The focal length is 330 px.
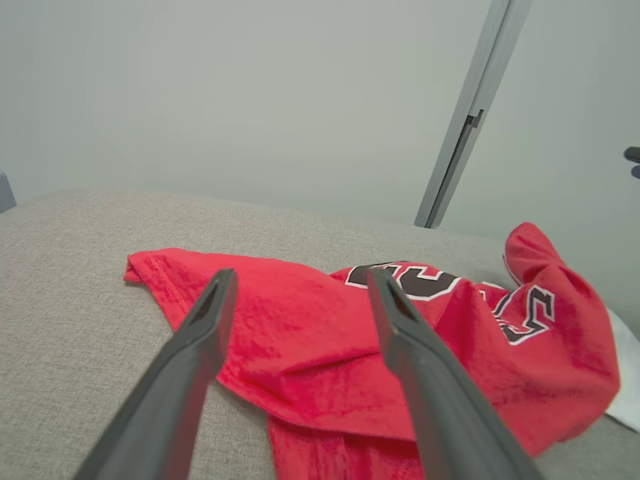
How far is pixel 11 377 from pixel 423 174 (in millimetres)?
695

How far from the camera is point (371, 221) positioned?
0.450 meters

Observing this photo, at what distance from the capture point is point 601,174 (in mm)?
704

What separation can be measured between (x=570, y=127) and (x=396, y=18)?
1.370 ft

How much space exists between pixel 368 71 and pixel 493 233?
475 millimetres

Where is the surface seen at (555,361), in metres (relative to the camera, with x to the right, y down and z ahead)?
(0.135, 0.070, 0.190)

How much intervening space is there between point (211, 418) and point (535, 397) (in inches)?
6.71

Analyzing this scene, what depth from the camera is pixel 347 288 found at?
24.2 cm

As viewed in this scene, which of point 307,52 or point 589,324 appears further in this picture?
point 307,52

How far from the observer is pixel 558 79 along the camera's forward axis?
0.615 metres

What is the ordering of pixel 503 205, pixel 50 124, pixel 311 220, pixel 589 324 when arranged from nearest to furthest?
1. pixel 589 324
2. pixel 311 220
3. pixel 50 124
4. pixel 503 205

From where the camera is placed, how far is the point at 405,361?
0.246ft

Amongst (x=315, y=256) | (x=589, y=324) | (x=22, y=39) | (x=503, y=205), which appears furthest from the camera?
(x=503, y=205)

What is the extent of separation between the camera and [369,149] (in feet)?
2.207

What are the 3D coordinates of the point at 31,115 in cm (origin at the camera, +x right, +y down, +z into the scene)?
(-57.7, -24.8, 61.2)

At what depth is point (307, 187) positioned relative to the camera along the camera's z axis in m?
0.713

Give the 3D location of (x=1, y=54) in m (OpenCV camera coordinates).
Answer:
(-0.590, -0.344, 0.550)

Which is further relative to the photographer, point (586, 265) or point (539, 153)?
point (586, 265)

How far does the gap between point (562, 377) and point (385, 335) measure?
0.485 feet

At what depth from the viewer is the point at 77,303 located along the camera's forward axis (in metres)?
0.235

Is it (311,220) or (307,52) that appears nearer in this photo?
(311,220)

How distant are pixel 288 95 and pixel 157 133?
0.273 metres

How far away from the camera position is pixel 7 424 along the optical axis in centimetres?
16.1
